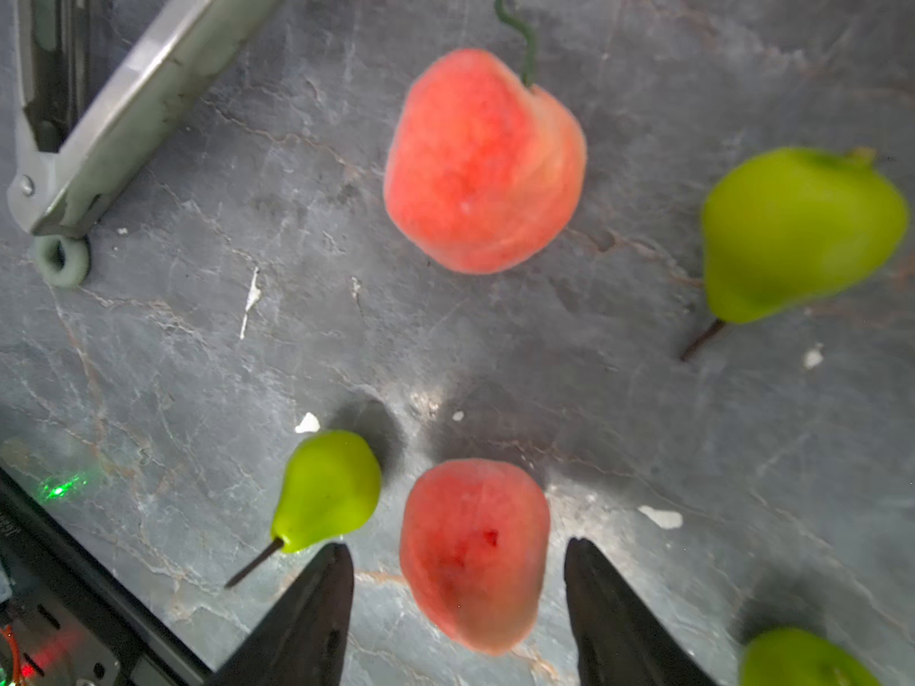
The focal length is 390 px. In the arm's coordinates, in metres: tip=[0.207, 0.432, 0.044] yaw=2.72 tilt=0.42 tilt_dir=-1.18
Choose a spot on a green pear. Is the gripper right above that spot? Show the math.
Green pear: pixel (802, 215)
Spot straight below the gripper: (452, 561)
Error right in the picture ≈ 0.063 m
Error up in the picture ≈ 0.075 m
Picture right, in the arm's axes = (cos(yaw), sin(yaw)) = (cos(2.72), sin(2.72)) = (-0.912, 0.409)
Picture up, in the arm's axes = (-sin(yaw), cos(yaw)) = (-0.409, -0.912)
Move = error right × picture right + error up × picture up = 0.063 × (-0.912, 0.409) + 0.075 × (-0.409, -0.912) = (-0.088, -0.043) m
Goal = tip + move = (0.207, 0.432) + (-0.088, -0.043) = (0.119, 0.389) m
Length of the move = √((-0.088)² + (-0.043)²) = 0.098 m
Lined up (within 0.02 m)? 0.098 ≥ 0.02, so no
